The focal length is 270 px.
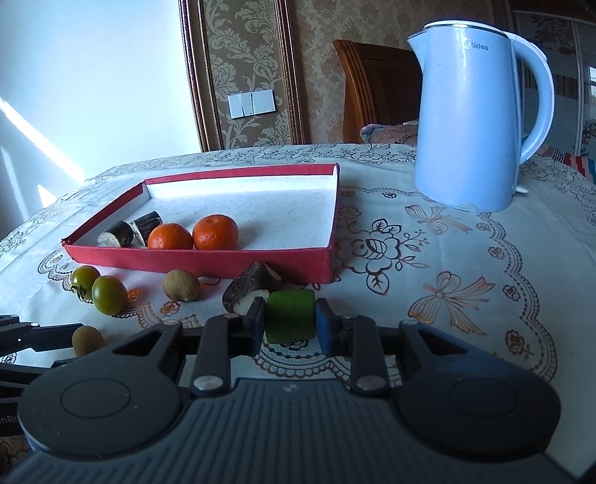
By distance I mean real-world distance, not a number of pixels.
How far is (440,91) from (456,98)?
23mm

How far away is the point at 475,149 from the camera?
0.253 m

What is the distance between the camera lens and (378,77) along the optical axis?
1.049 metres

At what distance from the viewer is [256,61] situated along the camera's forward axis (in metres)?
0.870

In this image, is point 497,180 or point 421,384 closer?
point 421,384

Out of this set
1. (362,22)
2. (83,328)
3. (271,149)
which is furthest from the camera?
(362,22)

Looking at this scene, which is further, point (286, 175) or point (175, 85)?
point (175, 85)

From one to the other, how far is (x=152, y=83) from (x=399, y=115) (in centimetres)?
105.2

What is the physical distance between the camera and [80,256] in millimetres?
257

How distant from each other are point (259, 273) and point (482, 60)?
312mm

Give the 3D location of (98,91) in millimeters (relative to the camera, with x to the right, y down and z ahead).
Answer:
(-681, -513, 716)

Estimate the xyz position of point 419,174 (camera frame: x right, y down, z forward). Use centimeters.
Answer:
(17.3, -8.2, 33.7)

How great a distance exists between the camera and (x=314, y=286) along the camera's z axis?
208mm

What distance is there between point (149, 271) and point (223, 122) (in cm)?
81.3

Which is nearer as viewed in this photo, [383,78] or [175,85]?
[175,85]

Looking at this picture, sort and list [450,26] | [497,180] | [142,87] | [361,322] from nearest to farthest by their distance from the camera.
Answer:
1. [361,322]
2. [450,26]
3. [497,180]
4. [142,87]

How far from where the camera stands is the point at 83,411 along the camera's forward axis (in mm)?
37

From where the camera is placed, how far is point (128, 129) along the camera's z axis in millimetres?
827

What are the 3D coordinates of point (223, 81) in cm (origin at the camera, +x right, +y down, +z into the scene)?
(-23.4, -54.3, 85.1)

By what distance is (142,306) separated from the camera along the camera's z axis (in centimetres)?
20.5

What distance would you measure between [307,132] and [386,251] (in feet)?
3.284

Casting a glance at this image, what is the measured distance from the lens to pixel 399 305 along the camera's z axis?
17.8 centimetres

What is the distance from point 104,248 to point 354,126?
111.3 centimetres
